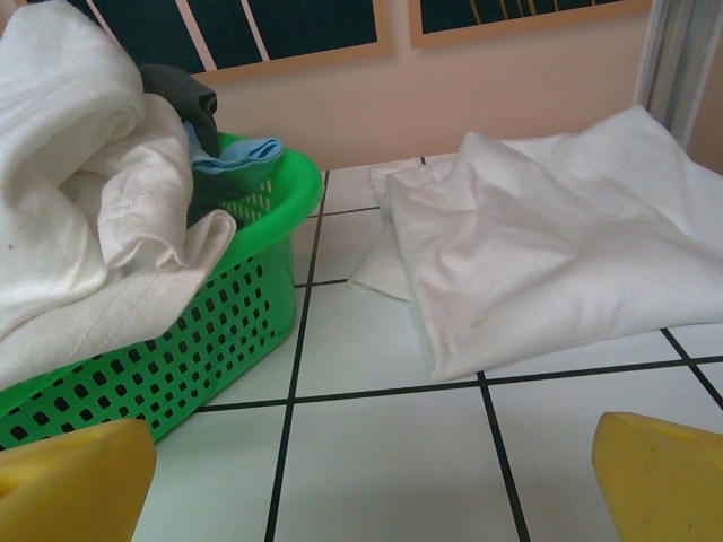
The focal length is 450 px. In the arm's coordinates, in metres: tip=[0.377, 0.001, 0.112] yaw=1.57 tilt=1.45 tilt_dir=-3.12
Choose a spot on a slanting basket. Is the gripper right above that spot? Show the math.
Slanting basket: pixel (154, 381)
Where the gripper would land: below the image
Gap right in the image ≈ -0.103 m
Gap up in the image ≈ 0.080 m
Image right, in the arm's axes = (cos(yaw), sin(yaw)) = (cos(1.57), sin(1.57)) = (0.001, 1.000)
Image up, in the arm's axes = (-sin(yaw), cos(yaw)) = (-1.000, 0.001)
Move = gap right · image right + gap up · image up = -0.103 · (0.001, 1.000) + 0.080 · (-1.000, 0.001) = (-0.080, -0.103) m
Target = tip + move = (0.377, 0.001) + (-0.080, -0.103) = (0.297, -0.102) m
Distance to move = √((-0.080)² + (-0.103)²) = 0.130 m
Lined up (within 0.02 m)? 0.130 ≥ 0.02, so no
